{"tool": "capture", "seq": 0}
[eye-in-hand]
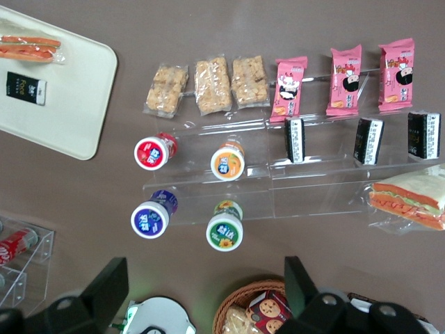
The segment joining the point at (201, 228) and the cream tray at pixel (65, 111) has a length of 42 centimeters.
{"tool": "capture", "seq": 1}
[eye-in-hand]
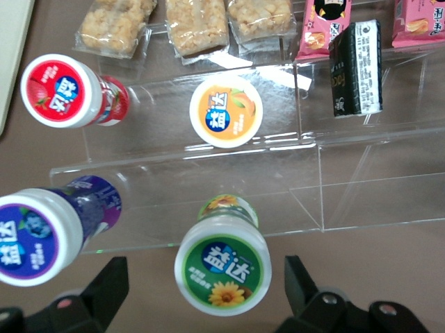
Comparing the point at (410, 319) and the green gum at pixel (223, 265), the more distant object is the green gum at pixel (223, 265).
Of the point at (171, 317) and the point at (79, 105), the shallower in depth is the point at (79, 105).
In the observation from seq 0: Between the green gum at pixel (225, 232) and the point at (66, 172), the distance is 47 centimeters.
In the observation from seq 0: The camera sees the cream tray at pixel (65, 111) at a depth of 61 centimeters.
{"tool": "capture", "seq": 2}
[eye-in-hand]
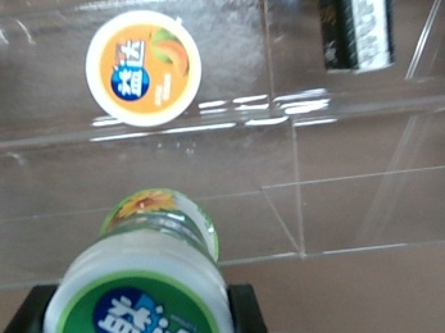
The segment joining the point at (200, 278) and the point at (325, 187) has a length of 30 centimeters.
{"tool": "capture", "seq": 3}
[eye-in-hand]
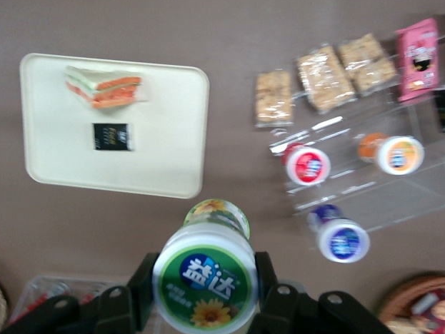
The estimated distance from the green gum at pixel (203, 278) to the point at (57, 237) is 63 centimeters.
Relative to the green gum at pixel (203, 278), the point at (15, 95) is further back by 44 centimeters.
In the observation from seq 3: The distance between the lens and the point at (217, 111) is 55 centimeters.
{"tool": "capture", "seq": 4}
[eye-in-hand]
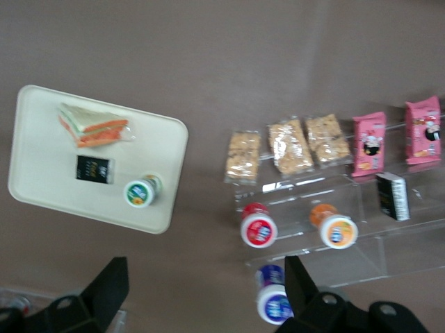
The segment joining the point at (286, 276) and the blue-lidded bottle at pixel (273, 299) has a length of 29 centimeters.
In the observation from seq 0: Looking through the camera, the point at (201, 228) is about 65 centimeters away.
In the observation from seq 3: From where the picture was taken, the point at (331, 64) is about 49 centimeters away.
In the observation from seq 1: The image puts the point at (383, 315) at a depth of 9 centimeters.
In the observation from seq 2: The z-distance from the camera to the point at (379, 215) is 42 centimeters.
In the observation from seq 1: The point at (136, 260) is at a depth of 40 centimeters.
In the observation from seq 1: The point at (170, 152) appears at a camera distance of 37 centimeters.
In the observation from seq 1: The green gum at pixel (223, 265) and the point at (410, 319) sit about 9 centimeters from each other.
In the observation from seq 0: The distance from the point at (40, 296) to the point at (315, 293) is 90 centimeters.
